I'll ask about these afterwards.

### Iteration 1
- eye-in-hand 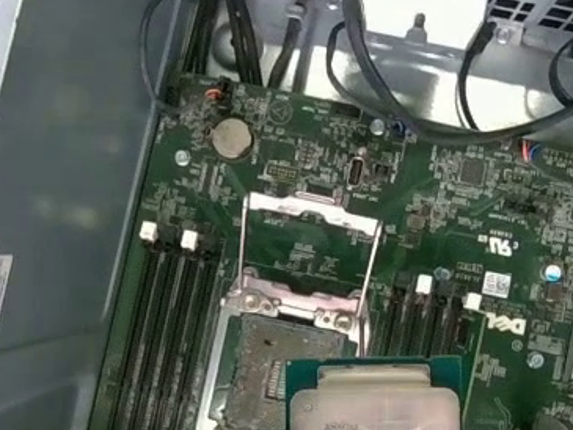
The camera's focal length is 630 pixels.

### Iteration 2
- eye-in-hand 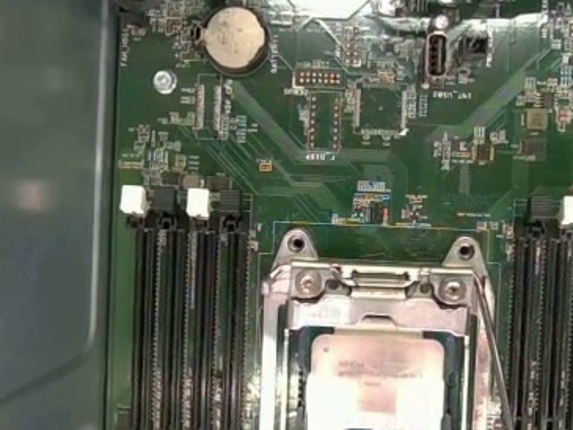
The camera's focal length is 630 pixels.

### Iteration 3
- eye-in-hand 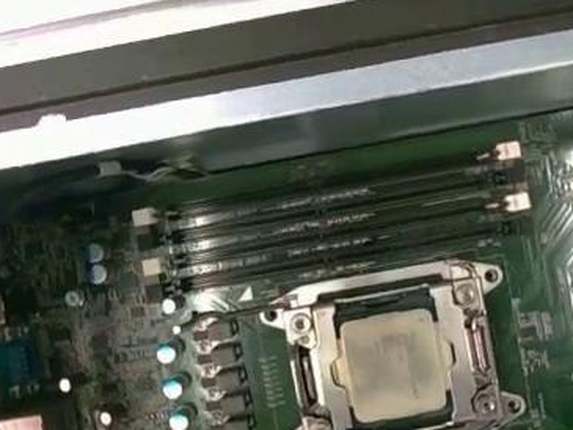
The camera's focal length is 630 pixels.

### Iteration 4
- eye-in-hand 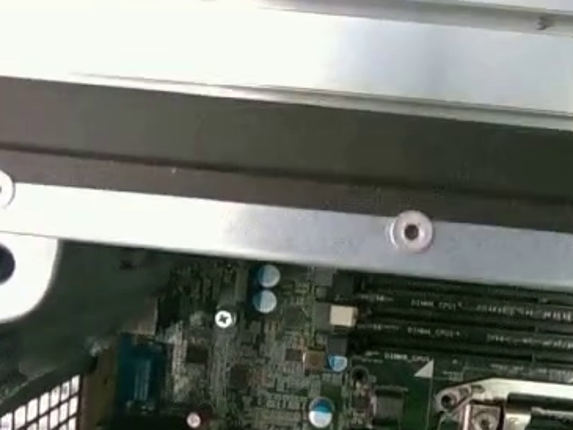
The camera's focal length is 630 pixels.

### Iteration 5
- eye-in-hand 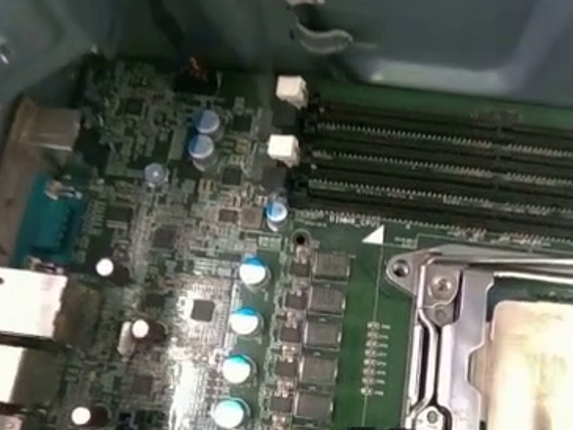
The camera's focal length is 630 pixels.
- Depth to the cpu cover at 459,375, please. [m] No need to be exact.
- That's 0.18 m.
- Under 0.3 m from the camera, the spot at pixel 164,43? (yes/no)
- Yes
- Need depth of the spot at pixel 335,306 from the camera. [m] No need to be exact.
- It's 0.18 m away.
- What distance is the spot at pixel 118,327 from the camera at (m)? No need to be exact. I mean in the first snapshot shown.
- The depth is 0.32 m.
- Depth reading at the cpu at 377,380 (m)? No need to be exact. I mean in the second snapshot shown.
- Roughly 0.20 m from the viewpoint.
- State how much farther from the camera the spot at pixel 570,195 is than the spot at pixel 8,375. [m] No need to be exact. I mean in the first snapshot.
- Roughly 0.06 m farther from the camera.
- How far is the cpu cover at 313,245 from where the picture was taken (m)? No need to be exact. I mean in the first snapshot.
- It's roughly 0.31 m from the lens.
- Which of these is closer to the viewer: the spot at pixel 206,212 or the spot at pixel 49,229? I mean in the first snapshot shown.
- The spot at pixel 49,229 is closest.
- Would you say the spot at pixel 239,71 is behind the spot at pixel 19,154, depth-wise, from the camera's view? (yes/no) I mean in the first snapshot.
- Yes
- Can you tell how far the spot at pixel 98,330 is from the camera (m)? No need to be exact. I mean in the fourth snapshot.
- It's 0.15 m away.
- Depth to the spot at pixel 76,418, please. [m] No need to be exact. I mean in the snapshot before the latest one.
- Depth: 0.19 m.
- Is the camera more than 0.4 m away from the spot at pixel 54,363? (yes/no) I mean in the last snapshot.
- No
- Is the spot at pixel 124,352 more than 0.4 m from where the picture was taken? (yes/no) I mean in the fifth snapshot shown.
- No
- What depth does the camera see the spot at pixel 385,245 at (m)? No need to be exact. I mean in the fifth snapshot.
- Looks like 0.19 m.
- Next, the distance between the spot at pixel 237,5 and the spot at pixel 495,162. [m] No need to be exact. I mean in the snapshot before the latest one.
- Best guess: 0.20 m.
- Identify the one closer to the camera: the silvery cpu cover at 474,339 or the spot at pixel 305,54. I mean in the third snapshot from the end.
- The spot at pixel 305,54 sits closer.
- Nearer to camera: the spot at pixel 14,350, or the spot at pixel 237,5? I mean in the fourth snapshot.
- The spot at pixel 14,350 is closer to the camera.
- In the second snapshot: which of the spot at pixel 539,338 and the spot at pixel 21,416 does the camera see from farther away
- the spot at pixel 539,338
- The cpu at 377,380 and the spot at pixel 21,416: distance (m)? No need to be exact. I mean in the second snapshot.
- Somewhere around 0.10 m.
